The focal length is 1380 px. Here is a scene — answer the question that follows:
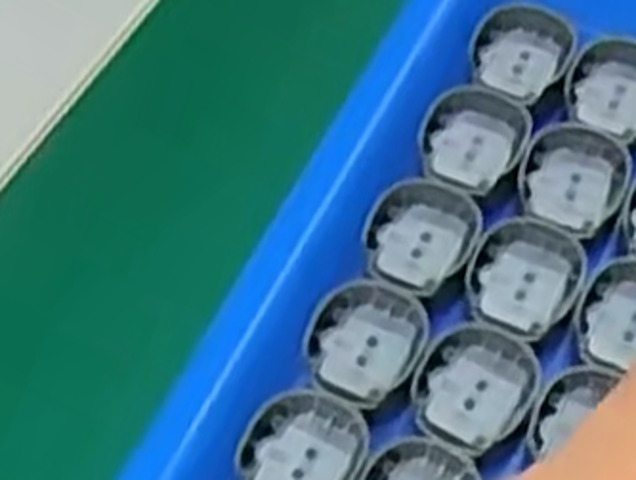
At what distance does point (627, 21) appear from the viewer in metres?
0.348

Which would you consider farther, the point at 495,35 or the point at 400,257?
the point at 495,35

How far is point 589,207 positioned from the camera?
32.0 cm

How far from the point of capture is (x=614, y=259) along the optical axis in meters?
0.309

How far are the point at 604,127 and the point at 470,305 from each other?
61 mm

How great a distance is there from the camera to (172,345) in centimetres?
55.9

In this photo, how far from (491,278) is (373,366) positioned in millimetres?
34

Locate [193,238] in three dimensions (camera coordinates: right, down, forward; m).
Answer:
(-0.049, -0.001, 0.558)

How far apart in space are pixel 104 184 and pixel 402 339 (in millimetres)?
262

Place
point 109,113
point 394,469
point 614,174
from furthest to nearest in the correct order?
1. point 109,113
2. point 614,174
3. point 394,469

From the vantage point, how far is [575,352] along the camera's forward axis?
29.9 centimetres

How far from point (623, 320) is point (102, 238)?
11.20 inches

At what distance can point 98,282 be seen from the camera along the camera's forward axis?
0.546 metres

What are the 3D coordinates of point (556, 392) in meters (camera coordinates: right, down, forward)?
(0.051, 0.033, 0.294)

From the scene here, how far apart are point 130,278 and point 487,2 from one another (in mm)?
239

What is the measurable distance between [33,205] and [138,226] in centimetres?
4.2

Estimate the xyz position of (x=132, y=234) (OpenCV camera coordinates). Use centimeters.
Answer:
(-7.2, -0.2, 54.8)

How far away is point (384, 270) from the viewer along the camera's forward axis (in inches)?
12.29

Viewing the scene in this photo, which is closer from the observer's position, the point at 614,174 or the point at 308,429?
the point at 308,429

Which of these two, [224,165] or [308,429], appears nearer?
[308,429]

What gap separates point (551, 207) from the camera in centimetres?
32.1

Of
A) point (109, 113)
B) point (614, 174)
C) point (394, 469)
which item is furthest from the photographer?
point (109, 113)

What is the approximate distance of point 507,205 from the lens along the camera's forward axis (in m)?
0.322
